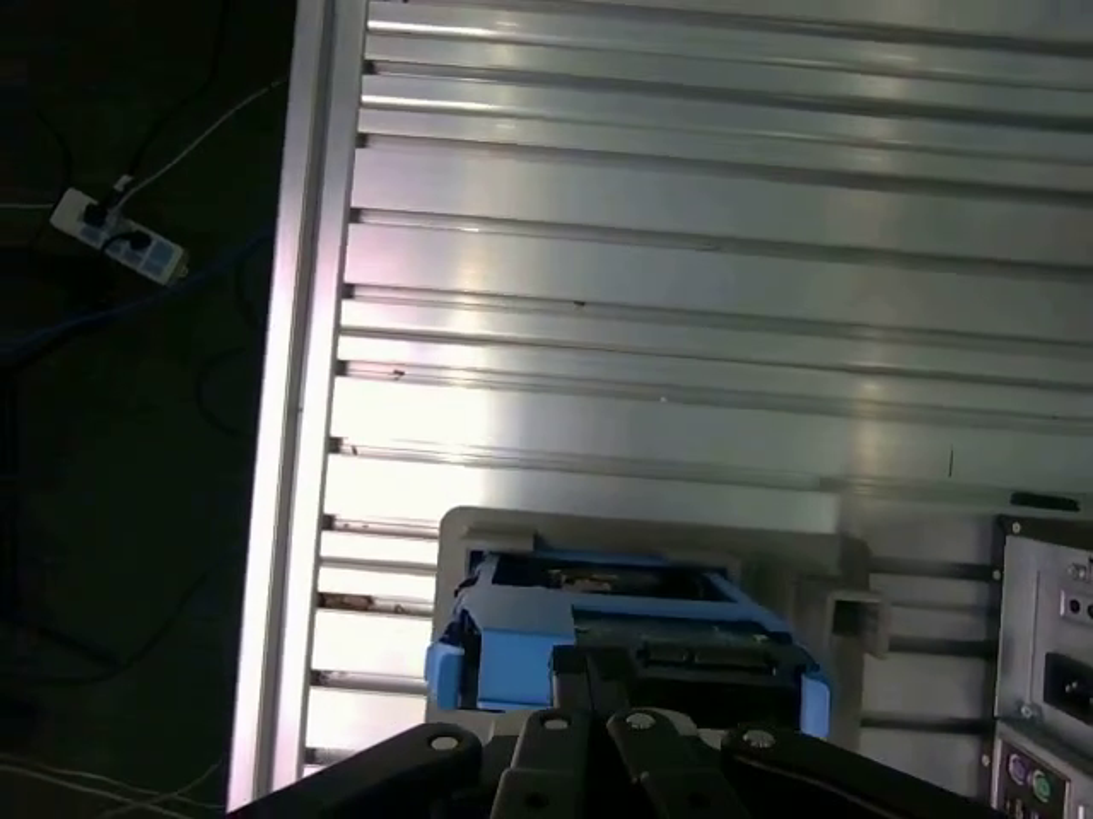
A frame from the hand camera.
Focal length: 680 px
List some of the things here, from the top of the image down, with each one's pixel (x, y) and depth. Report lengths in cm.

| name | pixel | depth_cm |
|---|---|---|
| white power strip | [163, 261] | 114.9 |
| blue plastic device | [511, 611] | 20.6 |

